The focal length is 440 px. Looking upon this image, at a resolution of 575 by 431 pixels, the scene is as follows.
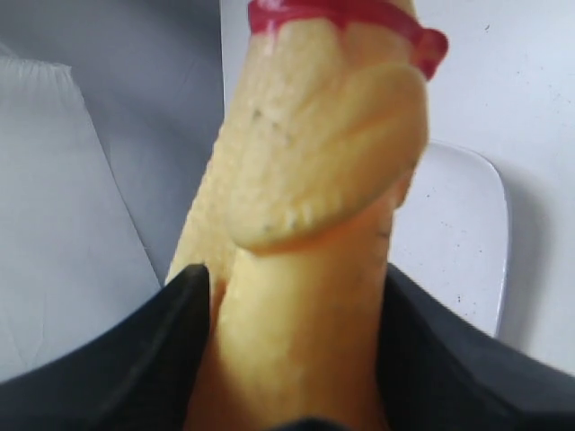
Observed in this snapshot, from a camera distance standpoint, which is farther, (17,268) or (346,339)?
(17,268)

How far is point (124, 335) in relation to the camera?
79 millimetres

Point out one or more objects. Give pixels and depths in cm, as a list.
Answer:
- plate (458,233): 30.3 cm
- chicken (314,180): 8.7 cm

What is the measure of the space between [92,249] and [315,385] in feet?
2.24

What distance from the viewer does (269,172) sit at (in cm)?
9.1

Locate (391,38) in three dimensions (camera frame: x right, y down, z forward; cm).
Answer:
(2.3, -3.5, 9.8)

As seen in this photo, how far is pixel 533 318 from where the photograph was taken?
0.26 metres

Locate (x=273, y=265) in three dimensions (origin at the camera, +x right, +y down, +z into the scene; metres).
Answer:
(-0.002, 0.014, 0.088)

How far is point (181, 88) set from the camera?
824 mm

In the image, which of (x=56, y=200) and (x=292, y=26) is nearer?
(x=292, y=26)

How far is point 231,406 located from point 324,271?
33 millimetres

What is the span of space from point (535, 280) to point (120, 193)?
63.5 centimetres

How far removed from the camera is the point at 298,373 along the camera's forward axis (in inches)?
3.40

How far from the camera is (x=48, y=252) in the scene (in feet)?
2.17

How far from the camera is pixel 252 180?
9.3 centimetres

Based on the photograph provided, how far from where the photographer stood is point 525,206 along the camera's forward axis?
0.27 meters

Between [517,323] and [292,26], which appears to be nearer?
[292,26]

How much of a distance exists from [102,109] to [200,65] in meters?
0.21
